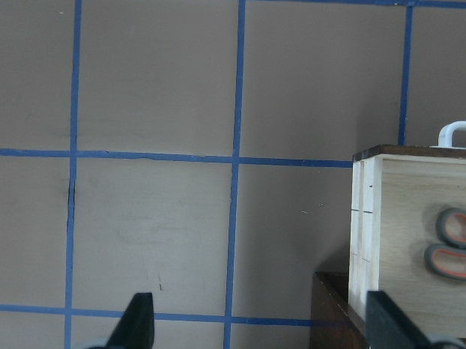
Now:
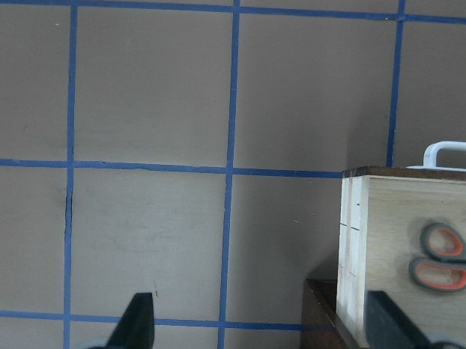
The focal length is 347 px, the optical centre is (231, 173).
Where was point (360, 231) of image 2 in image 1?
[373, 214]
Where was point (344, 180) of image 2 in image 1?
[355, 164]
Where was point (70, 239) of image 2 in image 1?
[73, 230]
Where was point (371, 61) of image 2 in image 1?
[381, 47]
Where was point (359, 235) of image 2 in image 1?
[372, 218]
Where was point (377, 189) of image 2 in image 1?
[389, 174]
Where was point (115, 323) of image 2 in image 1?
[116, 320]
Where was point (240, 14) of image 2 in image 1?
[246, 1]
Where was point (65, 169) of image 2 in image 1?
[68, 159]
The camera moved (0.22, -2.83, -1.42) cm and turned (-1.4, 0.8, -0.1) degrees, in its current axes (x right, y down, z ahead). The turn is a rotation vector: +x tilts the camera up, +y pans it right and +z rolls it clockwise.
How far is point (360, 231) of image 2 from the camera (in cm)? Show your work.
Match in image 1: (373, 214)
Lens distortion: small
Corrected for the turn = (373, 214) rotated by (1.4, -0.8, 0.1) degrees = (367, 205)
Disparity in y = 205 - 231 = -26 px
Pixels from centre = 205 - 173 = 32 px
Depth = (focal length × move down - pixels from centre × move ahead) / disparity = (347 × (-2.83) - 32 × (-1.42)) / (-26) = (-982.01 - (-45.44)) / (-26) = -936.57 / (-26) = 36.0 cm
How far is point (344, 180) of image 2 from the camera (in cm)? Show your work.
Match in image 1: (355, 164)
Lens distortion: small
Corrected for the turn = (355, 164) rotated by (1.4, -0.8, 0.1) degrees = (350, 156)
Disparity in y = 156 - 180 = -24 px
Pixels from centre = 156 - 173 = -17 px
Depth = (focal length × move down - pixels from centre × move ahead) / disparity = (347 × (-2.83) - (-17) × (-1.42)) / (-24) = (-982.01 - 24.14) / (-24) = -1006.15 / (-24) = 41.9 cm
